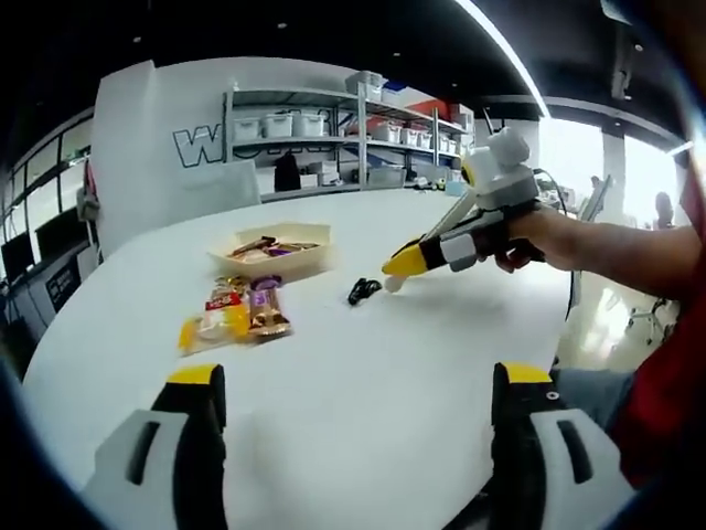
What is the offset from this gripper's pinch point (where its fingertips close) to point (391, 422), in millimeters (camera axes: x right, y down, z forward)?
(23, 45, -7)

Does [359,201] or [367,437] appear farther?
[359,201]

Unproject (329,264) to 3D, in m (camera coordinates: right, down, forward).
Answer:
(-0.042, 0.000, 0.346)

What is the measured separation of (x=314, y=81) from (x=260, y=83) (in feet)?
2.56

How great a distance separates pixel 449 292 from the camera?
0.26 meters

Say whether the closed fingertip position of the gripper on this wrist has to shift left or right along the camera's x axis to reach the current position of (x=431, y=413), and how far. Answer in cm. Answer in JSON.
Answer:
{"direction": "right", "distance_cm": 5.0}

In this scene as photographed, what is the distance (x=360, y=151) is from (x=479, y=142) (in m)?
3.81

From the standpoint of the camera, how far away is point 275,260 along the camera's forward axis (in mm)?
279

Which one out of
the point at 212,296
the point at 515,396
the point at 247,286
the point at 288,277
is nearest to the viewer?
the point at 515,396

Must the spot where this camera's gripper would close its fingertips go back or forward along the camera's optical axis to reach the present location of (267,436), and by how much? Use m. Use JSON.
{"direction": "back", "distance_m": 0.020}

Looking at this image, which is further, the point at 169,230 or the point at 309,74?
the point at 309,74

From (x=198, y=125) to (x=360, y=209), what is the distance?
247.1 cm

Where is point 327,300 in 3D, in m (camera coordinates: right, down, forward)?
(-0.033, 0.040, 0.253)

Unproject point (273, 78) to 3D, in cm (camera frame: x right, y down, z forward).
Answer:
(-107.4, -235.4, 211.4)

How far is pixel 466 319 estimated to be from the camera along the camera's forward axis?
0.687ft

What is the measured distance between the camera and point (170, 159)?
1.71m

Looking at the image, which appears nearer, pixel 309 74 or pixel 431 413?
pixel 431 413

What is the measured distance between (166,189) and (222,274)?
1.88m

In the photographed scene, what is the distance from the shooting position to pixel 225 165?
973 mm

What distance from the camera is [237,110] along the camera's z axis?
2005 mm

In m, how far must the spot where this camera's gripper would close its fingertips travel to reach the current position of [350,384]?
0.04

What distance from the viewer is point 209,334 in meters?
0.17

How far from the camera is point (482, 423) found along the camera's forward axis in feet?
0.34

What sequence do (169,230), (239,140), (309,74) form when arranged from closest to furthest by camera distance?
(169,230) < (239,140) < (309,74)

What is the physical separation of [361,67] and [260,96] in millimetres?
1828

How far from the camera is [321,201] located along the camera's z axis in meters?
1.01

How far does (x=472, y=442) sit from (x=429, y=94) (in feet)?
16.68
